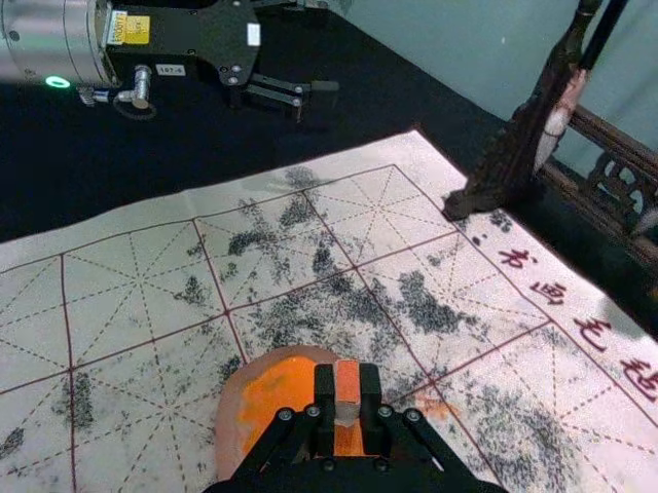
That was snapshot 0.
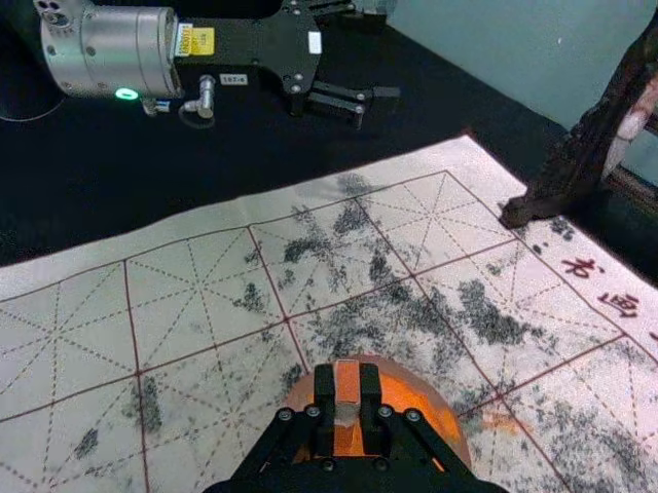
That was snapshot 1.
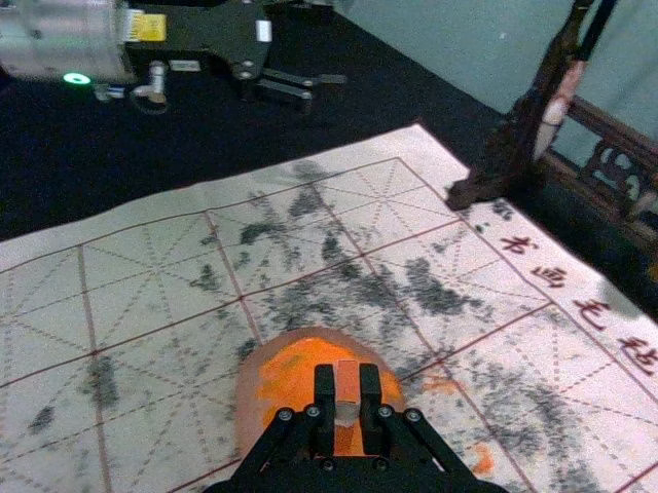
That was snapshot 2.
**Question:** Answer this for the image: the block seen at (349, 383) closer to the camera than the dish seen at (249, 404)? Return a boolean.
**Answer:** True

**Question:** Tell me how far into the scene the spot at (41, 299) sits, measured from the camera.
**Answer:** 0.281 metres

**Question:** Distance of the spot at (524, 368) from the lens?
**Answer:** 0.251 metres

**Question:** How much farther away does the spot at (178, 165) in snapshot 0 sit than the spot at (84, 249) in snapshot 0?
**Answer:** 0.073 metres

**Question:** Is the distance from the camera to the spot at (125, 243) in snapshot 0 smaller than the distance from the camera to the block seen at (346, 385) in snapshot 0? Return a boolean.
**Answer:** False

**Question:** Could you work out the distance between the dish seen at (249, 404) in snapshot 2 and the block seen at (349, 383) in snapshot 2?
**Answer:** 0.097 metres

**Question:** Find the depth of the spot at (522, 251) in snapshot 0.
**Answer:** 0.318 metres

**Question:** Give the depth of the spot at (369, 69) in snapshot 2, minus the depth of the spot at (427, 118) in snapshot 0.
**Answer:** 0.090 metres

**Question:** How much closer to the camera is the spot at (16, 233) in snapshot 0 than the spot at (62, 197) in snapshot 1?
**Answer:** 0.048 metres

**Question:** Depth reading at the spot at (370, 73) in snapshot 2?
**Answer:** 0.535 metres

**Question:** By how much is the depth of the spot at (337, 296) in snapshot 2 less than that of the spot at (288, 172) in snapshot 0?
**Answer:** 0.092 metres

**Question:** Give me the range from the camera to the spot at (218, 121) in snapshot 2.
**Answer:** 0.441 metres

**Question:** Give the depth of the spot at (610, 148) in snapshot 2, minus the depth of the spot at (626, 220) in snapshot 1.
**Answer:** -0.070 metres

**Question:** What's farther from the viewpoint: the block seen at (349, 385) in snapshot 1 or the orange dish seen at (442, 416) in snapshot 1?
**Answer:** The orange dish

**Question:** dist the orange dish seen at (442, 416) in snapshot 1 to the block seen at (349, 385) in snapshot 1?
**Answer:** 0.092 metres

